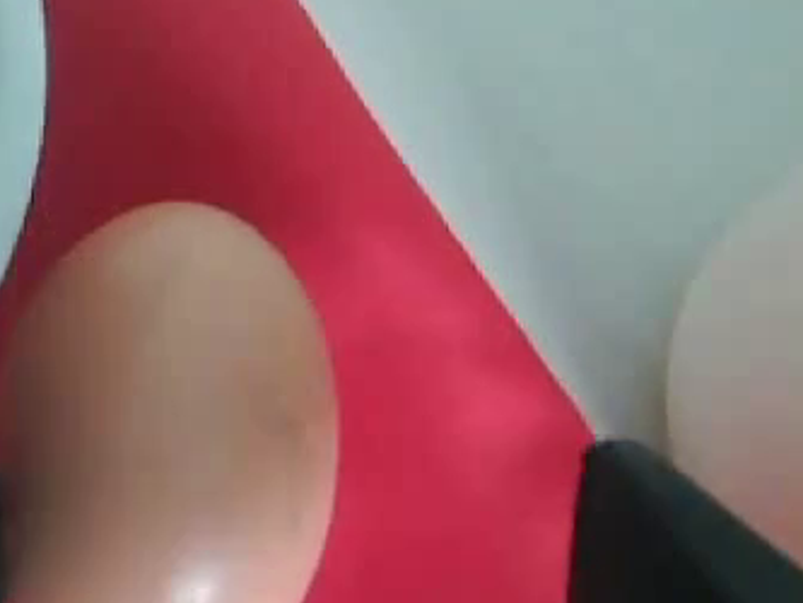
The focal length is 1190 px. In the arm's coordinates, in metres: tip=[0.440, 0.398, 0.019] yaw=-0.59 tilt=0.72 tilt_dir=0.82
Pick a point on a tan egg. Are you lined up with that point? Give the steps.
Tan egg: at (162, 461)
Where the gripper would land if lowered vertically: (291, 531)
Offset right in the image: about -0.014 m
Offset up in the image: about 0.006 m
Image right, in the arm's axes = (cos(yaw), sin(yaw)) = (cos(-0.59), sin(-0.59)) = (0.831, -0.556)
Image up, in the arm's axes = (-sin(yaw), cos(yaw)) = (0.556, 0.831)
Move = offset right * image right + offset up * image up = -0.014 * (0.831, -0.556) + 0.006 * (0.556, 0.831) = (-0.008, 0.013) m
Goal = tip + move = (0.440, 0.398) + (-0.008, 0.013) = (0.432, 0.411) m
Distance to move = sqrt((-0.008)^2 + 0.013^2) = 0.015 m
Lined up (within 0.02 m)? 0.015 < 0.02, so yes
